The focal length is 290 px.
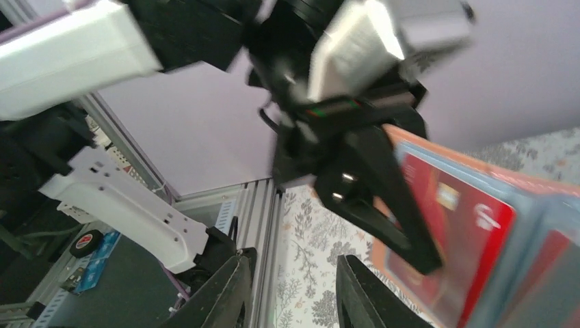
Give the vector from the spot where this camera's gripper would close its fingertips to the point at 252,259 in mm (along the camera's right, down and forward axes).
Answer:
(-76, 144, 468)

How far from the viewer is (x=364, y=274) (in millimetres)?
75

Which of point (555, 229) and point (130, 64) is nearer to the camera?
point (555, 229)

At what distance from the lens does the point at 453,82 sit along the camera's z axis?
0.559 m

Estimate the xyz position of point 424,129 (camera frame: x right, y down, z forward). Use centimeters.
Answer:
(7.4, -2.1, 16.3)

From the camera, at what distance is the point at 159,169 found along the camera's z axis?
0.747 meters

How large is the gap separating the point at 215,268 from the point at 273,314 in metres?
0.137

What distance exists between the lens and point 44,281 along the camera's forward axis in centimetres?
71.2

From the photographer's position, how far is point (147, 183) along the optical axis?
2.482 ft

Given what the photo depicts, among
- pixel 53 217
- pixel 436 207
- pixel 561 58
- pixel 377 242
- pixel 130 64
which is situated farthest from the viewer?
pixel 53 217

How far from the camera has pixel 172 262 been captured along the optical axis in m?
0.391

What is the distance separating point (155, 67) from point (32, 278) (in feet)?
6.521

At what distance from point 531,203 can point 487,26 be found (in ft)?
1.768

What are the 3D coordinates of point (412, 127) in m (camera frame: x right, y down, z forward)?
(0.067, -0.022, 0.161)

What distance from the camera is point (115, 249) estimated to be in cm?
72.1

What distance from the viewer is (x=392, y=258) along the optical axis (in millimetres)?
178

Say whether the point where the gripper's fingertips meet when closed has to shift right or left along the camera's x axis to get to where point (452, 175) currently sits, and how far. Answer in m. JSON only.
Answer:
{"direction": "right", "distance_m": 0.064}

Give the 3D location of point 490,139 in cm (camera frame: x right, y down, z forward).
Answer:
(43.2, -6.0, 63.1)

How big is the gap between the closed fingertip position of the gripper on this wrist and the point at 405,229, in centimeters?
7.6

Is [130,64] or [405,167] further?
[130,64]

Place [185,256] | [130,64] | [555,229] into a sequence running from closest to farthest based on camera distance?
[555,229], [130,64], [185,256]

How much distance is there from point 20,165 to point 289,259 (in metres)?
0.407

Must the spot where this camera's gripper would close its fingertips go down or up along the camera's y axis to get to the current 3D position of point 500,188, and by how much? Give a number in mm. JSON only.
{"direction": "up", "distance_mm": 26}

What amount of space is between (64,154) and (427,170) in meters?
0.351

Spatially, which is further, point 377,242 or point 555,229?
point 377,242

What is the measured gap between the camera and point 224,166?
0.730 meters

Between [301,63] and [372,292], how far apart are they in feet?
0.495
